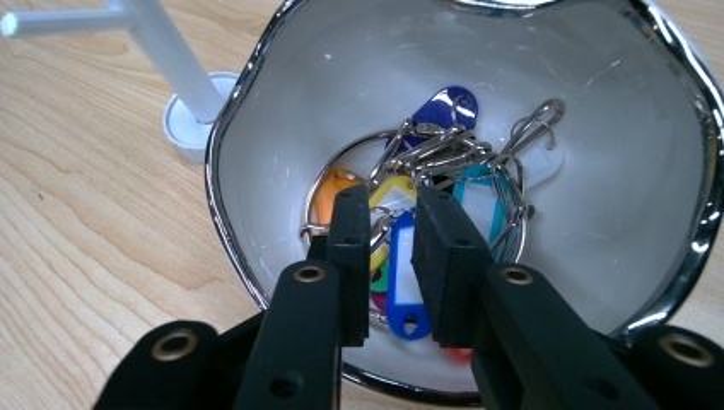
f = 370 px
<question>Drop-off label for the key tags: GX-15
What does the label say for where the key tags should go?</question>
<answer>The key tags should go to GX-15.</answer>
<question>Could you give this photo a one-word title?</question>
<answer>Keytags</answer>
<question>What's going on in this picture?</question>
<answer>A black gripper is reaching into a shiny-rimmed bowl that holds colorful key tags and metal rings on a wooden surface.</answer>
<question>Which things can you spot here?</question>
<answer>Bowl, key tags, metal rings, clips, white post, black gripper, wooden surface</answer>
<question>the depth at the shiny metal bowl located at (222, 212)? Give it in m.</question>
<answer>0.108 metres.</answer>
